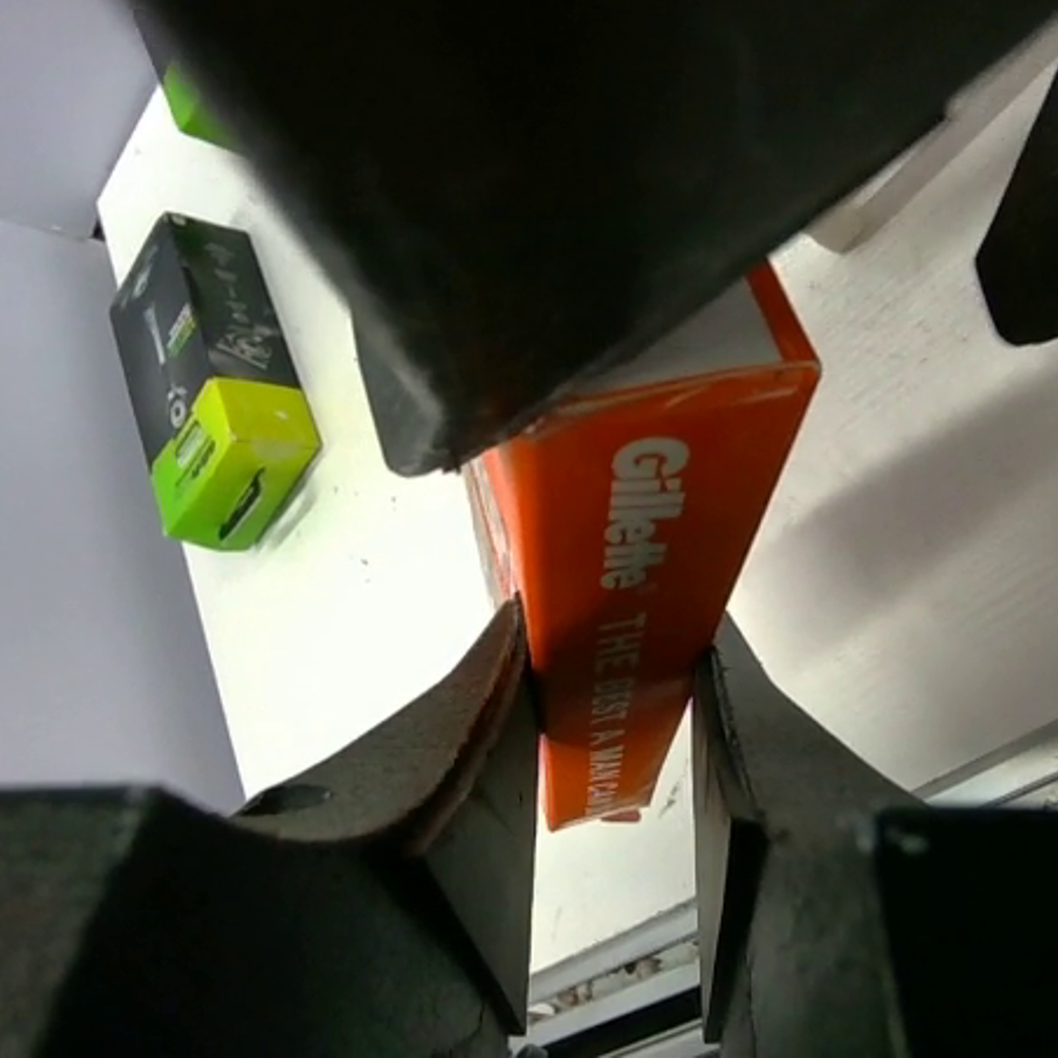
[request] Of the black-and-lime box located at (228, 427) and the orange box located at (616, 513), which is a longer way from the camera?
[reply] the black-and-lime box
[request] I need the length of the black-and-lime box located at (228, 427).
[reply] 210 mm
[request] dist the black-and-lime box located at (228, 427) to the orange box located at (616, 513)?
[reply] 474 mm
